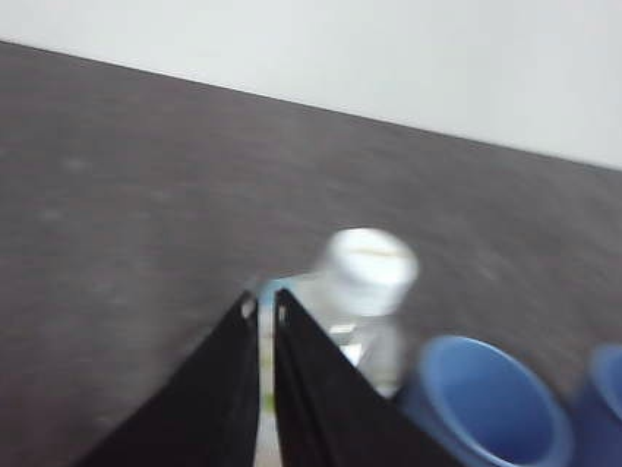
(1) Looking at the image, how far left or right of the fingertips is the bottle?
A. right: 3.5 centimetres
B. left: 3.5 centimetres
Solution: A
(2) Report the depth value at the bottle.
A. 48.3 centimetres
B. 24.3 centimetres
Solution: B
